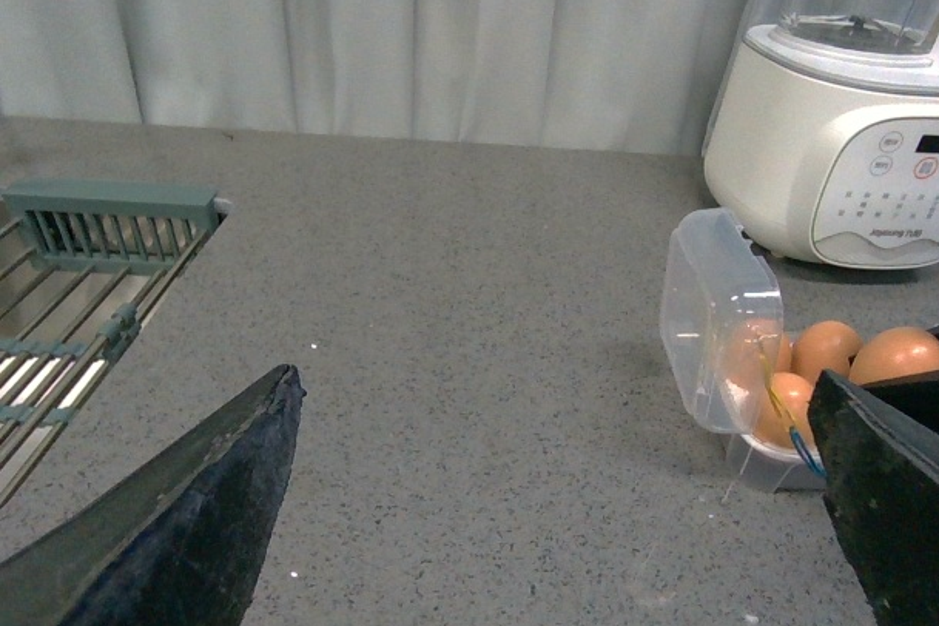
how far sideways is the egg at pixel (902, 350) from the tool tip
=> right by 19.9 cm
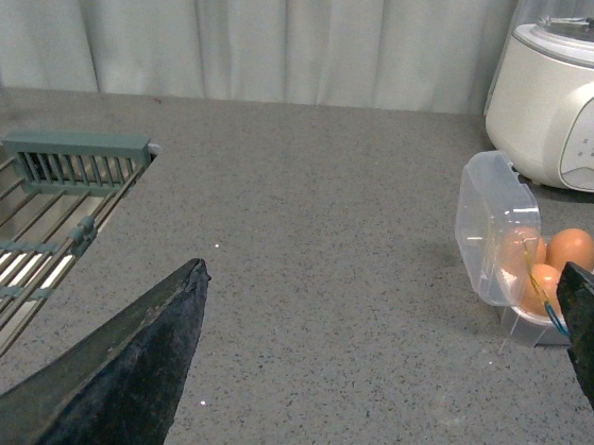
how far sideways is the egg at pixel (575, 245) from the tool tip
=> right by 19.7 cm
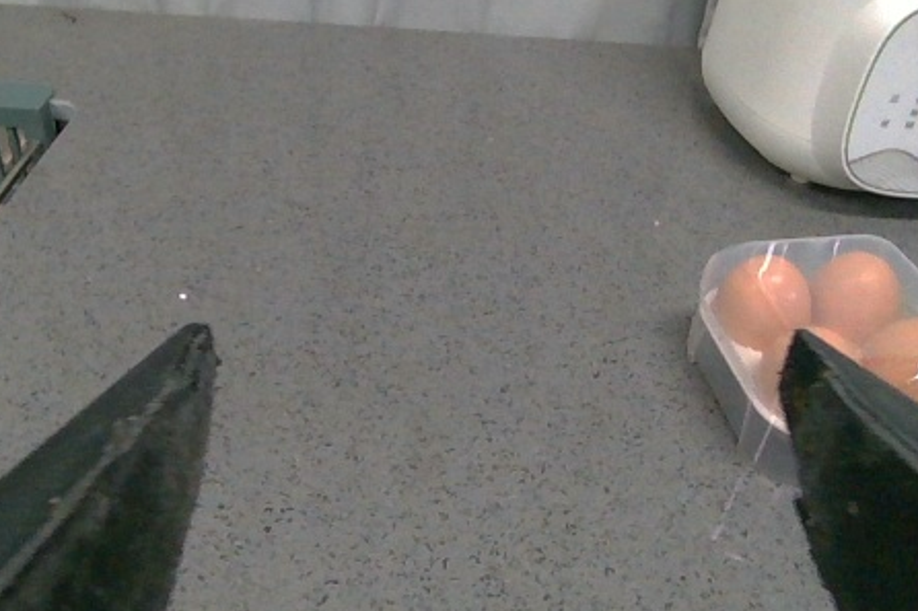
how far sideways is the egg at pixel (855, 291) from the tool tip
=> right by 19.4 cm
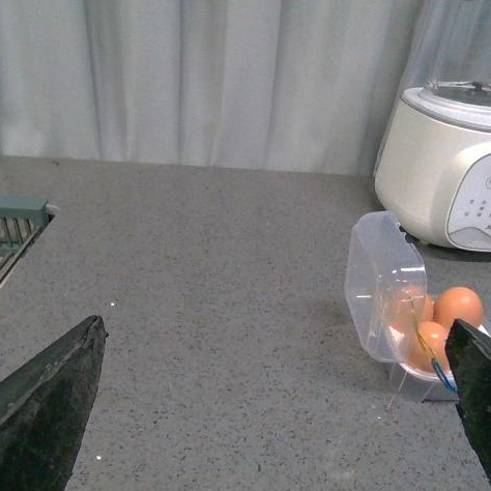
how far sideways is the egg at pixel (458, 302) from the tool tip
=> right by 19.2 cm
